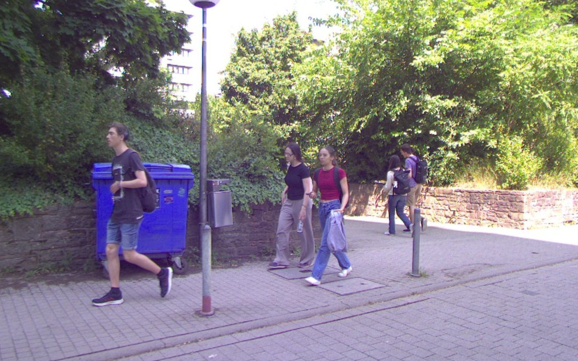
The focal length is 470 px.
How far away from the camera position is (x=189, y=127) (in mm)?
8809

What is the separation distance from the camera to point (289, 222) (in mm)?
6584

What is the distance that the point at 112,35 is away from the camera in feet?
22.9

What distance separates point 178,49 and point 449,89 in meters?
7.90

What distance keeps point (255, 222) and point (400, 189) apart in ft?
11.8

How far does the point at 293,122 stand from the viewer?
16.6 m

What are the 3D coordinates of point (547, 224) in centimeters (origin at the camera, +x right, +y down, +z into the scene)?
(591, 94, 1122)

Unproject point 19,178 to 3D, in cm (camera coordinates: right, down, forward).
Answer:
(-368, -3, 612)

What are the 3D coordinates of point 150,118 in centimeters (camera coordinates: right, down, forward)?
(-262, -111, 859)

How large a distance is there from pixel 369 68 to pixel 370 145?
2278 millimetres

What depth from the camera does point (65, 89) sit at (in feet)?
20.7

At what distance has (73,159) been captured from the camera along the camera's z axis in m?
6.37

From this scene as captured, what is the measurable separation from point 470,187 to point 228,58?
1163 cm

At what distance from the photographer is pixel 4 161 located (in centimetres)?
629

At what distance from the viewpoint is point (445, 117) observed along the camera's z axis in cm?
1258

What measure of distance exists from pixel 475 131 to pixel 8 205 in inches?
406

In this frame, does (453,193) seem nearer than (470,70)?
Yes

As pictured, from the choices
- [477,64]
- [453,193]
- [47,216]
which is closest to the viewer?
[47,216]

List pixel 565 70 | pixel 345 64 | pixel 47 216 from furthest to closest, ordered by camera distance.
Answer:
pixel 345 64 → pixel 565 70 → pixel 47 216

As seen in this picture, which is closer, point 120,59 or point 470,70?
point 120,59

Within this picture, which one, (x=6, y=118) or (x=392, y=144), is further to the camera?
(x=392, y=144)

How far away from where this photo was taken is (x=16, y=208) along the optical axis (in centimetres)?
554

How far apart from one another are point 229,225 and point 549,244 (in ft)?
18.6
